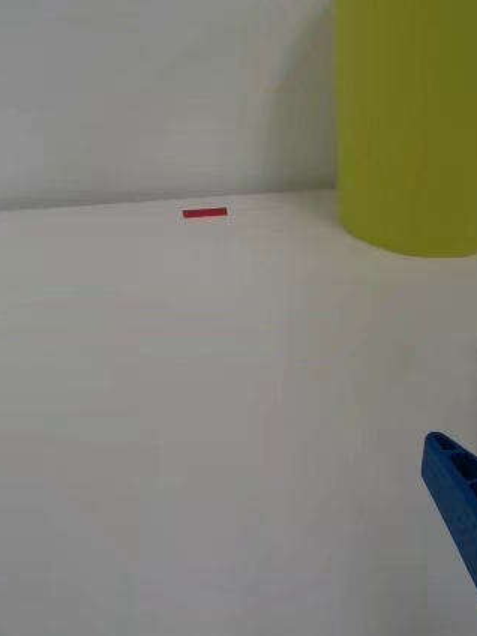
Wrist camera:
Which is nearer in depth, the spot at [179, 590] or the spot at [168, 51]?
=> The spot at [179, 590] is closer to the camera.
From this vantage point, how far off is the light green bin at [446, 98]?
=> 17.2 inches, roughly.
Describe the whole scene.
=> A mostly bare white surface meets a pale wall at the back. A yellow-green rounded object stands at the upper right, and a thin red strip lies near the wall to its left. A blue gripper finger reaches in from the lower right edge.
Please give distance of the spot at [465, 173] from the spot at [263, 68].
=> Around 9.1 inches.
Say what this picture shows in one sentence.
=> A white surface against a pale wall, with a yellow-green rounded object, a small flat red strip and part of a blue gripper finger in view.
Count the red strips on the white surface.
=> There is one red strip.
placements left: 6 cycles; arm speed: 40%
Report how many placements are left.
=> 6 cycles
